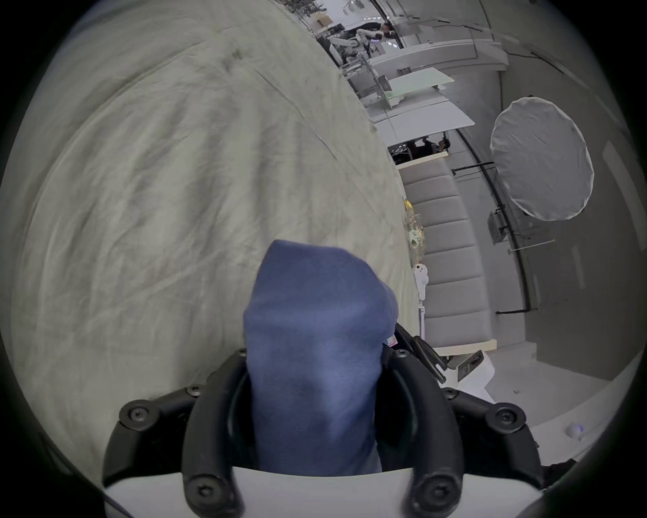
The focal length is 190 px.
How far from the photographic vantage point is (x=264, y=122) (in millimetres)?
117

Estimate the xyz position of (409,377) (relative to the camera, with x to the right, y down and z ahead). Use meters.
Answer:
(0.036, 0.050, 0.066)

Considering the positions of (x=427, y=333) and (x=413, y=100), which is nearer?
(x=427, y=333)

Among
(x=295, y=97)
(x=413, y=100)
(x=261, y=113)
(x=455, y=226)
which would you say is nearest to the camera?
(x=261, y=113)

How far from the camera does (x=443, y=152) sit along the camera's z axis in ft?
3.285

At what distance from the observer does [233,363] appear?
0.255 ft

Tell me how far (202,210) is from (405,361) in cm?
12.1

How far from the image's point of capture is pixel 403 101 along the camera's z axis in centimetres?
266.2

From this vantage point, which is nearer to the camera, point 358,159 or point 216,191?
point 216,191

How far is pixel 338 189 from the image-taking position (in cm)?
21.1

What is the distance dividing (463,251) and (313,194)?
0.979 m

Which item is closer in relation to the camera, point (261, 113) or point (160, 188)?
point (160, 188)

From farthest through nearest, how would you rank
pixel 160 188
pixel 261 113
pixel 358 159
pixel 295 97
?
pixel 358 159 → pixel 295 97 → pixel 261 113 → pixel 160 188

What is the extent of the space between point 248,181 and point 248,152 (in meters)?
0.021

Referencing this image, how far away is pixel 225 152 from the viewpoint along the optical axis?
0.090 m

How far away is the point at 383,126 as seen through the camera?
104.83 inches

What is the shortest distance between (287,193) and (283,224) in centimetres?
2.6

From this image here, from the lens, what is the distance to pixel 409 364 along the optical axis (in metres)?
0.075

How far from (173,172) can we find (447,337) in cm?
106.1

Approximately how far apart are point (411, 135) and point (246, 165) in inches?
118.71

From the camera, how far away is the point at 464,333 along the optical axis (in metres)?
0.730

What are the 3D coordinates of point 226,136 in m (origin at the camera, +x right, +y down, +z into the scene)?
(-0.058, -0.074, 0.090)

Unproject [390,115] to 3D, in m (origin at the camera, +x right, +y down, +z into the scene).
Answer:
(1.206, -2.616, 2.704)
